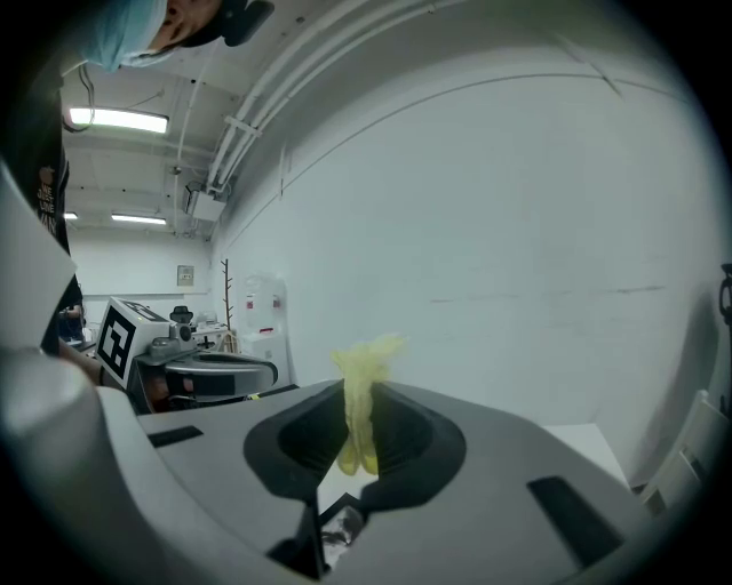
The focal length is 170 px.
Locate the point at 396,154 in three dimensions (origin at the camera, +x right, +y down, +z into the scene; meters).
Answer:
(0.165, -0.719, 0.754)

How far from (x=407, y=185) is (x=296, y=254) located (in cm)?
89.1

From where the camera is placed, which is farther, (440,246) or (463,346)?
(440,246)

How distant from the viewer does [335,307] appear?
98.2 centimetres

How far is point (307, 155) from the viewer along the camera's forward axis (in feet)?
3.96

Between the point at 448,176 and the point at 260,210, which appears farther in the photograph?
the point at 260,210

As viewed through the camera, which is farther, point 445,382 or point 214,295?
point 214,295

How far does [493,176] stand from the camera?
0.51 meters

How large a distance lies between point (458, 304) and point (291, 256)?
1.18 m

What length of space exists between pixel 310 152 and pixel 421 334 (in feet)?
5.22

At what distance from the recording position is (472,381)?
22.21 inches

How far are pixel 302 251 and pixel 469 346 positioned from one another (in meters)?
1.15

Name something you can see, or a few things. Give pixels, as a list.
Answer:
- cloth (363, 394)

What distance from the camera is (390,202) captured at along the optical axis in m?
0.78

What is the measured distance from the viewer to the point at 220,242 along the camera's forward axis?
3123mm

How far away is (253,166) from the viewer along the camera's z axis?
83.59 inches

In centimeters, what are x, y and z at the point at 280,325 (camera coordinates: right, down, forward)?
(-68.8, 26.7, 133.2)

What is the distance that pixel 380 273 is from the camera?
2.672 feet
